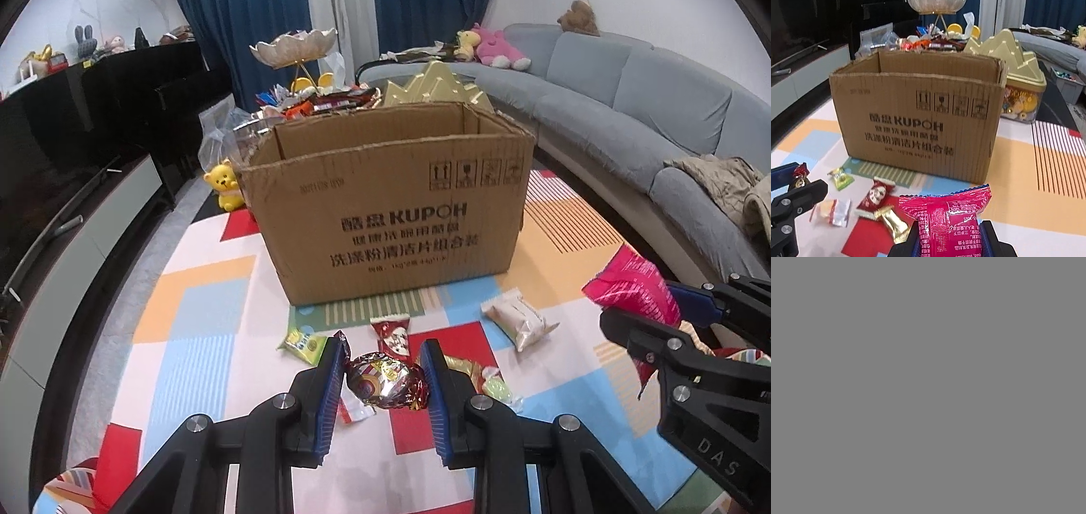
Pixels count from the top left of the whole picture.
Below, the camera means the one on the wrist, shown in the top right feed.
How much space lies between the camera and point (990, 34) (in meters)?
2.341

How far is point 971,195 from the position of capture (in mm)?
115

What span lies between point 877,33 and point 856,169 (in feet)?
1.650

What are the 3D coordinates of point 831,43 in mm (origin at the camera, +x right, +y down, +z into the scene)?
(-941, -852, 1727)

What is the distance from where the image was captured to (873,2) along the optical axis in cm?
202.3

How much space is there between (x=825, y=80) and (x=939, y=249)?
169.7cm

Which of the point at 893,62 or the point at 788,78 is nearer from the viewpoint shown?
the point at 893,62

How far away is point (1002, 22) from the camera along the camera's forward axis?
2214 millimetres

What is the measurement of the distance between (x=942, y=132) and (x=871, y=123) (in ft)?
0.332

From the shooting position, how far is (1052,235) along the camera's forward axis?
0.204 m

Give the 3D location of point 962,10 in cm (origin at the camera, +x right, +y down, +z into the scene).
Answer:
(36.8, -150.8, 228.6)

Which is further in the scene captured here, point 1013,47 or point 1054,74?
point 1054,74

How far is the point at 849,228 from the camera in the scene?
0.762 feet

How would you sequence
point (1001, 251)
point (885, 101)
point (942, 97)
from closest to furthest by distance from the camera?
point (1001, 251), point (942, 97), point (885, 101)

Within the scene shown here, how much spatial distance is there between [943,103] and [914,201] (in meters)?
0.136

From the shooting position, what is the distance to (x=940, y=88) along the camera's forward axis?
0.720ft

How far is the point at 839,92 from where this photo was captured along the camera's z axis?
0.267 m
